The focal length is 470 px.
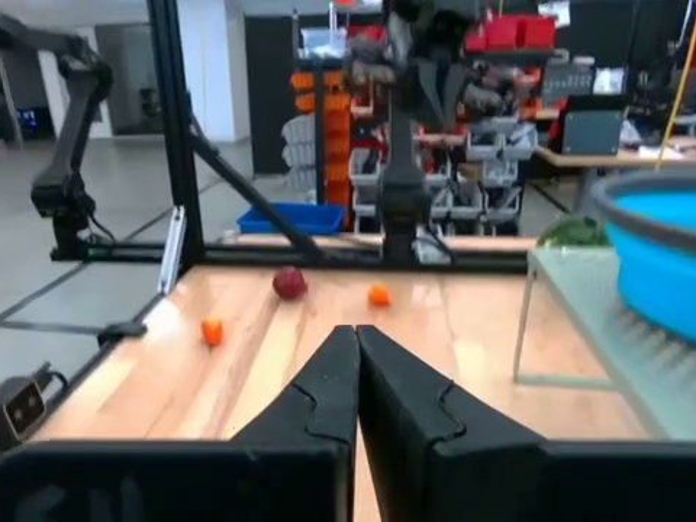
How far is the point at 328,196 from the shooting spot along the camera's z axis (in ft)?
9.575

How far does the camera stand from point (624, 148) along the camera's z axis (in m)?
2.310

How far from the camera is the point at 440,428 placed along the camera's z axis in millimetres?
62

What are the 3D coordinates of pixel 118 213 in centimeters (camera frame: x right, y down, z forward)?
(-172.6, -35.3, 338.2)

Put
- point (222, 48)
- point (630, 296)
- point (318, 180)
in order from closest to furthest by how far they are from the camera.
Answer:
point (630, 296) → point (318, 180) → point (222, 48)

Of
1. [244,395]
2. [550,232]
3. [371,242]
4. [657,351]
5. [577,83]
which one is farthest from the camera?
[577,83]

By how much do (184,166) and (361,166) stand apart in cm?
185.6

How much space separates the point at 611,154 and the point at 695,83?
1.974m

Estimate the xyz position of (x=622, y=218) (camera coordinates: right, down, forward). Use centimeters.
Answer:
(16.3, -2.5, 29.4)

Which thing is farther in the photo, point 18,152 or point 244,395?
point 18,152

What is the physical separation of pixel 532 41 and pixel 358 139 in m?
0.941

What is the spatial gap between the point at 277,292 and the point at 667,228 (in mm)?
509

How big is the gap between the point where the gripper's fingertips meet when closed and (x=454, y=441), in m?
0.053

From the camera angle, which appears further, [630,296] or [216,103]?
[216,103]

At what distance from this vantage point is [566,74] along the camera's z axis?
3.782 meters

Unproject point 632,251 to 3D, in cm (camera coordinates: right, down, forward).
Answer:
(17.4, -0.6, 30.4)

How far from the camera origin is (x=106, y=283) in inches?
105.19

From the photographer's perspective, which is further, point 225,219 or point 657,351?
point 225,219

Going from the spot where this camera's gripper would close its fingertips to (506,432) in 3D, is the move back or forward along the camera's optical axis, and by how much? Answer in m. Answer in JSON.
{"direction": "back", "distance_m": 0.049}

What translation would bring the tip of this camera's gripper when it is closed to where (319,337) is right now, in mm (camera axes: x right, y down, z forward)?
(-38, 78, 492)

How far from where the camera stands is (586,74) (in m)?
3.787

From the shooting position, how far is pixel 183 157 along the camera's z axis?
29.23 inches

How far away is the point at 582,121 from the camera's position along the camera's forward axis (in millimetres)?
2194

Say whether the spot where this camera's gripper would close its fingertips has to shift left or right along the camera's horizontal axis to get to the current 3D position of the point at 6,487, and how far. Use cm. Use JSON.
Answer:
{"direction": "left", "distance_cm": 2.7}

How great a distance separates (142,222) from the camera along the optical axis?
3217mm

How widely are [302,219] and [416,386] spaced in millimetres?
2599

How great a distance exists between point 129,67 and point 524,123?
15.095ft
